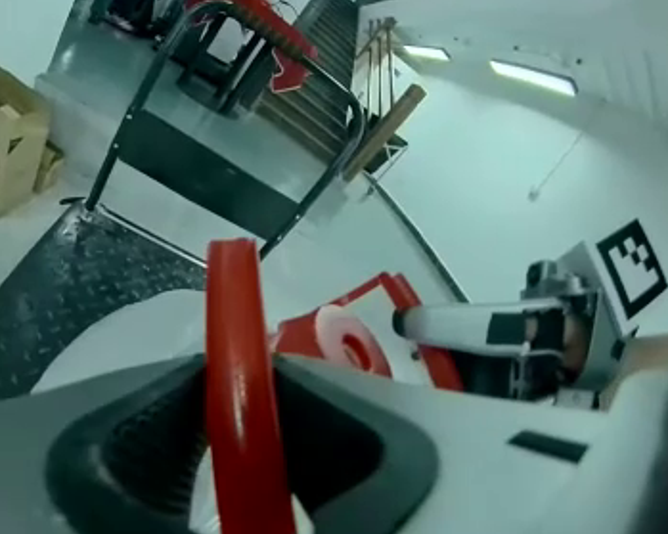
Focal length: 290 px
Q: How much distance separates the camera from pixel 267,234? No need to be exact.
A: Estimated at 76 cm.
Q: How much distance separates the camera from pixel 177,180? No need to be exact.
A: Estimated at 59 cm.
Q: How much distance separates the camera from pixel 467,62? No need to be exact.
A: Estimated at 398 cm.
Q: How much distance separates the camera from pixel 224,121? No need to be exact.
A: Estimated at 177 cm.
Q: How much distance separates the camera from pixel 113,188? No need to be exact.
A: Estimated at 90 cm.
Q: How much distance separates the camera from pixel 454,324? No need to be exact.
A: Estimated at 18 cm.
